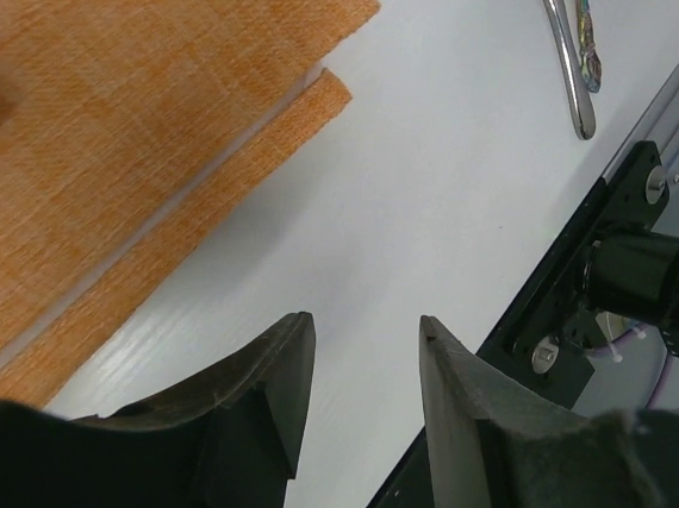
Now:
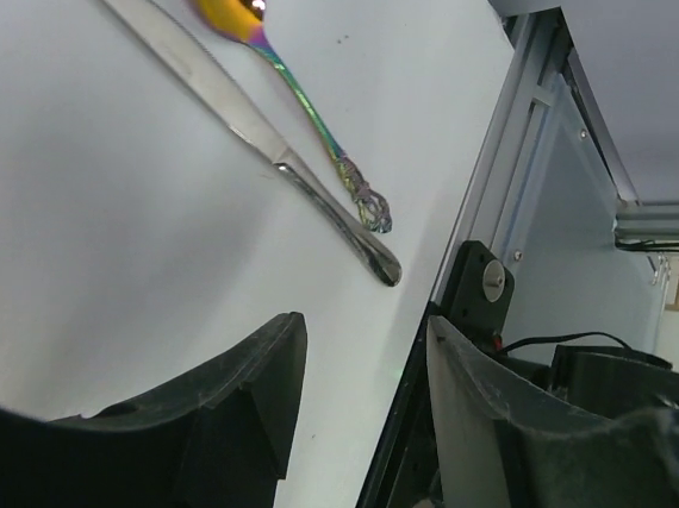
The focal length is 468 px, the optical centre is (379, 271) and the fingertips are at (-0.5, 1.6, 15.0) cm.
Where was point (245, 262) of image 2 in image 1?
[502, 58]
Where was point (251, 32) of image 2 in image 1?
out of view
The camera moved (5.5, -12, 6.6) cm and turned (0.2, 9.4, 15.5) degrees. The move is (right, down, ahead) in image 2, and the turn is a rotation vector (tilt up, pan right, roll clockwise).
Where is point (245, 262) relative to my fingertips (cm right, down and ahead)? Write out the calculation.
Same point in image 1: (502, 58)
Lens distortion: small
Without the rotation = (502, 58) rotated by (-0.2, -9.4, -15.5) degrees = (364, 50)
Disparity in y = 50 - 262 = -212 px
Pixels from centre = 50 - 271 = -221 px
Depth = (focal length × move down - pixels from centre × move ahead) / disparity = (468 × (-12) - (-221) × 6.6) / (-212) = (-5616 - (-1458.6)) / (-212) = -4157.4 / (-212) = 19.6 cm
Right of the camera = (x - centre x) × depth / focal length = (245 - 379) × 19.6 / 468 = -5.6 cm
Down from the camera = (y - centre y) × depth / focal length = (262 - 271) × 19.6 / 468 = -0.4 cm
From the fingertips = (right, down, depth) - fingertips = (-5.6, -0.4, 19.6) - (-0.5, 1.6, 15.0) = (-5.1, -2.0, 4.6) cm
Between the fingers? no
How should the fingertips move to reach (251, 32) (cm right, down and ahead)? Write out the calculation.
Same point in image 1: out of view, so can't triangulate
Depth by eye ≈ 18.0 cm
Right of the camera = (x - centre x) × depth / focal length = (251 - 379) × 18.0 / 468 = -4.9 cm
Down from the camera = (y - centre y) × depth / focal length = (32 - 271) × 18.0 / 468 = -9.2 cm
From the fingertips = (right, down, depth) - fingertips = (-4.9, -9.2, 18.0) - (-0.5, 1.6, 15.0) = (-4.4, -10.8, 3.0) cm
Between the fingers? no
